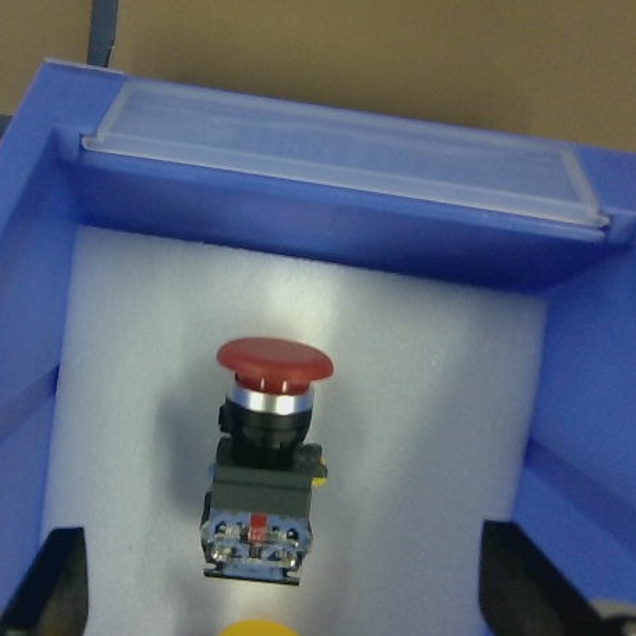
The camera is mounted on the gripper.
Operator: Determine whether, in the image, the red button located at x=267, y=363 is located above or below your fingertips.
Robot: Above.
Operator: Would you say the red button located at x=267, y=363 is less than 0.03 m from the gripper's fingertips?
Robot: No.
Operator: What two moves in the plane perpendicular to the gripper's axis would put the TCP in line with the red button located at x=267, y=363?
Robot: Left: 0.001 m, then up: 0.037 m.
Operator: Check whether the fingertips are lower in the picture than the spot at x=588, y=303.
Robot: Yes.
